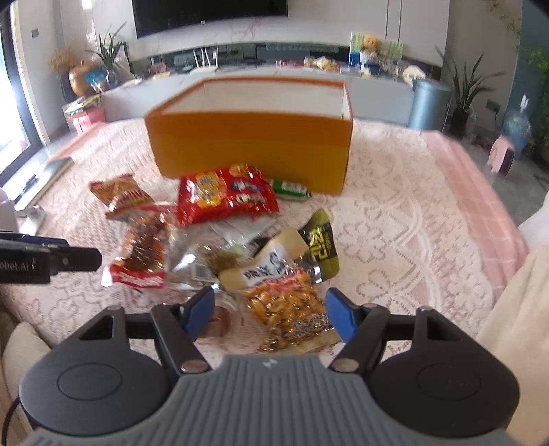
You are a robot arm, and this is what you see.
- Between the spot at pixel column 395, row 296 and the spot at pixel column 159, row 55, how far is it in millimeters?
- 2302 mm
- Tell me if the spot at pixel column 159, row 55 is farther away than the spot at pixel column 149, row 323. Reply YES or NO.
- YES
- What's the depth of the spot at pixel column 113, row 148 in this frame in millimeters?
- 514 mm
